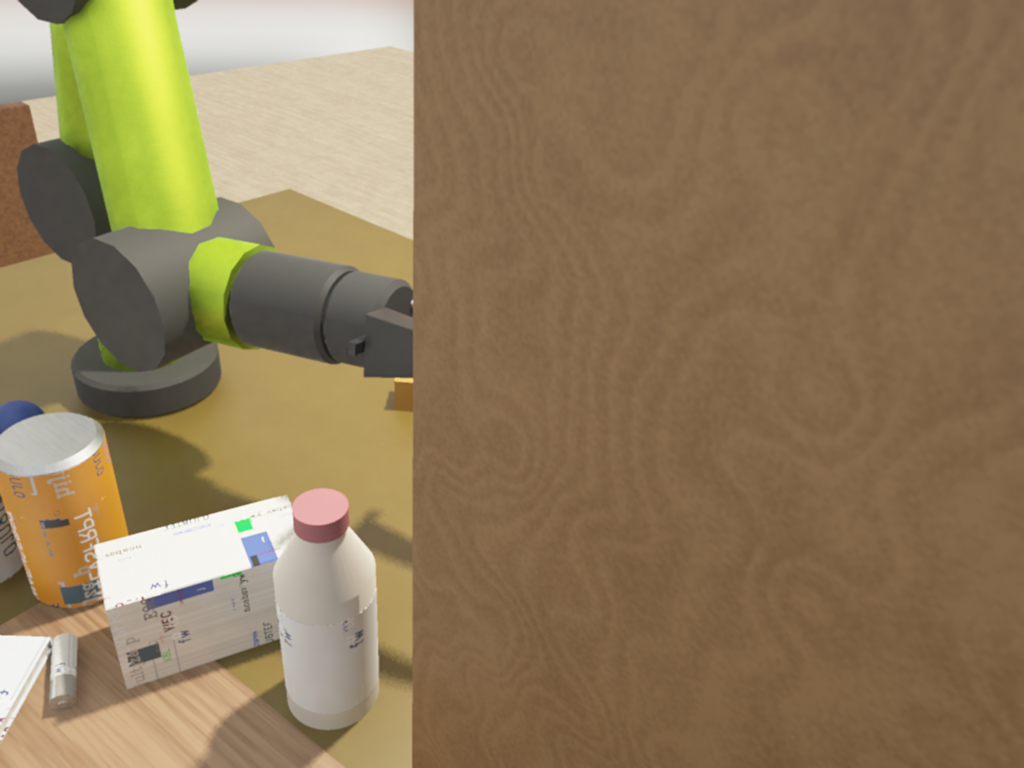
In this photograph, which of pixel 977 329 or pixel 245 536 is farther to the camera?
pixel 245 536

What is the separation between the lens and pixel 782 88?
0.604 feet

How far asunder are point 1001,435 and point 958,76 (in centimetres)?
7.1

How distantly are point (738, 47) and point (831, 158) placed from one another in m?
0.033

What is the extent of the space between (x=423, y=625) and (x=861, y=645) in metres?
0.231

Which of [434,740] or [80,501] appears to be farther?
[80,501]

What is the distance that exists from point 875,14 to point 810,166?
0.105ft

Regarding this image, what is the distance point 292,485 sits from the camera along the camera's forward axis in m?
0.709

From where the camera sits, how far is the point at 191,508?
678 mm

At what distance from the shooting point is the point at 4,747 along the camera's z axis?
0.494 m

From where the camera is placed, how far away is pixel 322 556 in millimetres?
460

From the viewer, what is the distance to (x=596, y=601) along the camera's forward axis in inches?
11.58

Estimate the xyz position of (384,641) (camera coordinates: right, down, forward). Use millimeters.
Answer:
(-86, 174, 578)

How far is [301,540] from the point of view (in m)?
0.462

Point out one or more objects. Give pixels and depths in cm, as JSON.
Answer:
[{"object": "can", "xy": [60, 504], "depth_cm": 53.4}, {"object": "box", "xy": [194, 589], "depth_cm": 51.7}]

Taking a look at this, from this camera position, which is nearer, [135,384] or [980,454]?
[980,454]

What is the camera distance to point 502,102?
24.9 cm

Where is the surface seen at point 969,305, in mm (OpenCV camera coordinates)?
(91, -16, 170)
